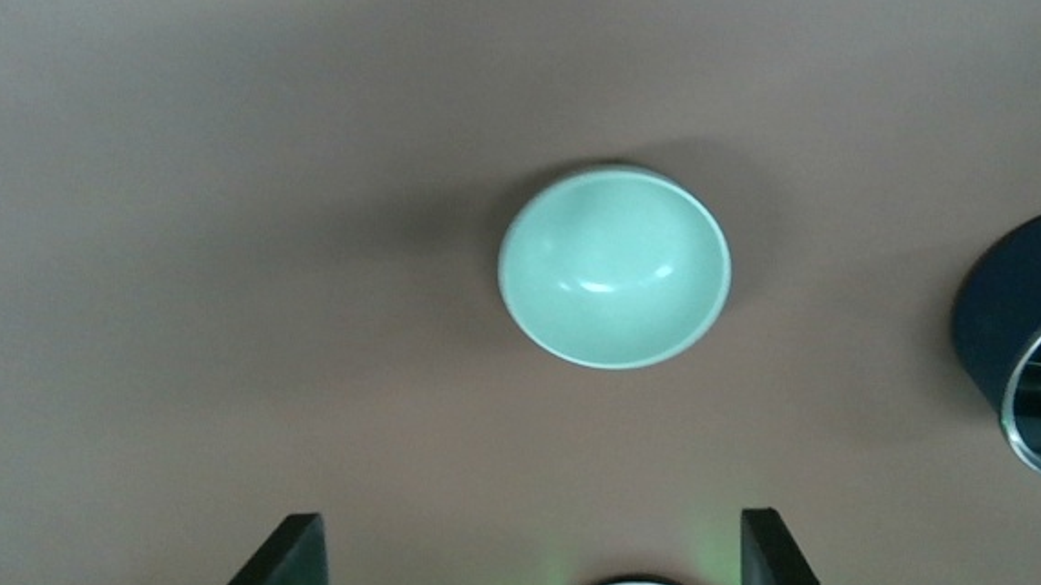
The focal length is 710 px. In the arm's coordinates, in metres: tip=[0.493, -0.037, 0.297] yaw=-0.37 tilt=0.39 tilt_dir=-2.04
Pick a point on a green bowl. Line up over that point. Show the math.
Green bowl: at (617, 263)
Going straight down, the gripper lands at: (578, 120)
Error right in the image: about 0.025 m
Error up in the image: about -0.094 m
Image right, in the arm's axes = (cos(yaw), sin(yaw)) = (cos(-0.37), sin(-0.37)) = (0.932, -0.362)
Image up, in the arm's axes = (-sin(yaw), cos(yaw)) = (0.362, 0.932)
Move = error right * image right + error up * image up = 0.025 * (0.932, -0.362) + (-0.094) * (0.362, 0.932) = (-0.011, -0.097) m
Target = tip + move = (0.493, -0.037) + (-0.011, -0.097) = (0.482, -0.134) m
Distance to move = sqrt((-0.011)^2 + (-0.097)^2) = 0.098 m
Lined up before the move (within 0.02 m)? 0.098 >= 0.02, so no
